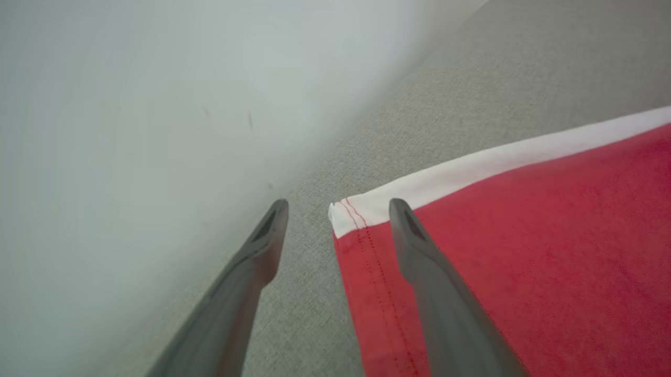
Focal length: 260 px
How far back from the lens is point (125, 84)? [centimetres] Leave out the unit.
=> 20.5
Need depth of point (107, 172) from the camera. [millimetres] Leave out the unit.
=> 221
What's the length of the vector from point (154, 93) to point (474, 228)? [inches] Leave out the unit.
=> 10.9
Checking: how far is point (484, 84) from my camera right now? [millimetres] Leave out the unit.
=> 215
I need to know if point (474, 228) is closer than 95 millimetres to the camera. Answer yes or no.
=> no
